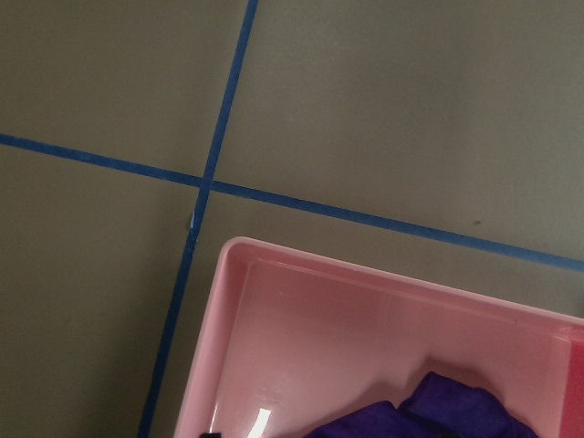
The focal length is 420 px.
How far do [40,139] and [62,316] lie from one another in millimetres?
172

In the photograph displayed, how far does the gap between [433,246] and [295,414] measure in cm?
19.6

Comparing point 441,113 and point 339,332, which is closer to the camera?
point 339,332

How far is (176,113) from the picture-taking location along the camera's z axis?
1.355 ft

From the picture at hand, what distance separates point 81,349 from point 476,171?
403 mm

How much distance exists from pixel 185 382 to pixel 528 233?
0.34 m

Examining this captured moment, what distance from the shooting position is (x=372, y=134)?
0.41 meters

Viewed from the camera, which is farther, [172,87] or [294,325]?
[172,87]

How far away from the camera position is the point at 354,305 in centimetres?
38.4

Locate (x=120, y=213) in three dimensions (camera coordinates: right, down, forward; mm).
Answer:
(-163, -4, 399)

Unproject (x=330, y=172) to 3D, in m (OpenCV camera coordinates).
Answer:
(0.036, -0.044, 0.404)

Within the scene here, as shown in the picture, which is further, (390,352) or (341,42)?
(341,42)

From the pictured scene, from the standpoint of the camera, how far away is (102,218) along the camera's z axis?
0.40 meters

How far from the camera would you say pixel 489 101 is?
414 millimetres

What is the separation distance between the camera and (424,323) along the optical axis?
0.38 m

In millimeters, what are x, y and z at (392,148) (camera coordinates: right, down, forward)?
(96, -67, 407)

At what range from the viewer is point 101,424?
0.37 m

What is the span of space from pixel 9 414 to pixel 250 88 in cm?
37.2

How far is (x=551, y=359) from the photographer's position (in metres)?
0.38

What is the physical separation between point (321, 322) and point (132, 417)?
0.615 ft

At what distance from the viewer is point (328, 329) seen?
1.248ft
